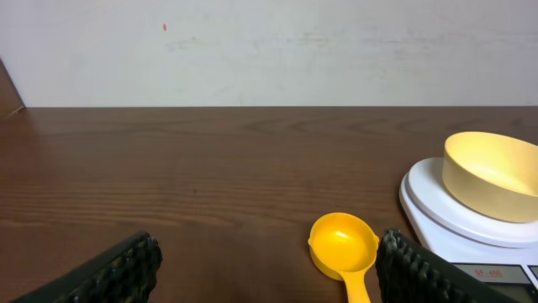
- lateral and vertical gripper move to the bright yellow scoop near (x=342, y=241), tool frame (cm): 7.4 right and 13.6 down
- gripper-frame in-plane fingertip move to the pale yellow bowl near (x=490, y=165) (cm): 25.9 right and 8.2 down
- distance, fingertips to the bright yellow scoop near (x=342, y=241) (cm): 21.1
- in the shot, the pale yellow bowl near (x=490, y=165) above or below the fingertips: above
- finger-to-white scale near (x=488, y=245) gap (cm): 27.6
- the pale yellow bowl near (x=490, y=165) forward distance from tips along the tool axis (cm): 21.0
